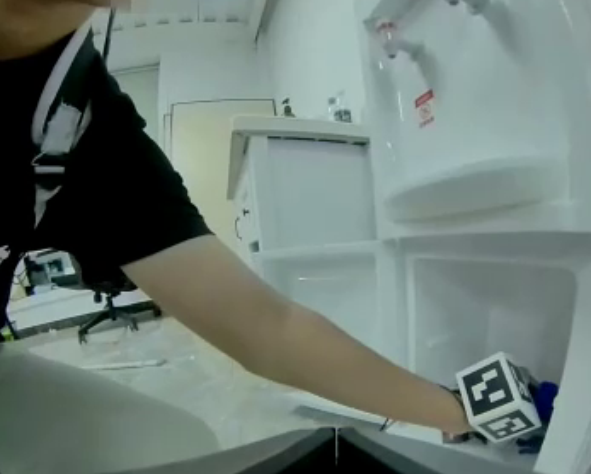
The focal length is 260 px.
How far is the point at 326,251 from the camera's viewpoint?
44.1 centimetres

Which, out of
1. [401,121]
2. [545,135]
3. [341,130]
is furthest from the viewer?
[341,130]

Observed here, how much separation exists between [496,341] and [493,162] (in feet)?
1.22

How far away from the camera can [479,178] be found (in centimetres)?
17.3

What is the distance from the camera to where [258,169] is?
837 millimetres

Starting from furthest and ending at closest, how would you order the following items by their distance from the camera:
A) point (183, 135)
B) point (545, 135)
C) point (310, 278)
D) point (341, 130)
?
point (183, 135), point (341, 130), point (310, 278), point (545, 135)

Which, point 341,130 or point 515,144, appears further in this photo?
point 341,130

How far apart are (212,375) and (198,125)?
250.4 centimetres

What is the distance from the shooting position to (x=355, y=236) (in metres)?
0.91

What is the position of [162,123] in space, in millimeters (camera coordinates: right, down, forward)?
(-1380, -1224, 2616)

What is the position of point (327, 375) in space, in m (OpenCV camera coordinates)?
(0.029, 0.130, 0.217)

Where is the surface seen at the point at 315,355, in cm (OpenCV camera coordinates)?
(1.8, 11.0, 22.2)

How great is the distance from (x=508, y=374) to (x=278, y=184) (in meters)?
0.78

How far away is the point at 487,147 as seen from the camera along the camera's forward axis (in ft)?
0.70

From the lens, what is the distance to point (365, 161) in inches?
36.99

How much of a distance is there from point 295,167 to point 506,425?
847 millimetres

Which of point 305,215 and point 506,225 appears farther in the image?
point 305,215

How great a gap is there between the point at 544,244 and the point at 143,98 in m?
3.56

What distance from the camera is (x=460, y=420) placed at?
198mm

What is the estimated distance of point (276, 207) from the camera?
2.764ft

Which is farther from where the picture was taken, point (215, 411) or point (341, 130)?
point (341, 130)

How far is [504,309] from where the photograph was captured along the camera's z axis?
34.2 centimetres

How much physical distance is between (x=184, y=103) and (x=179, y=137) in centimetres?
39.0
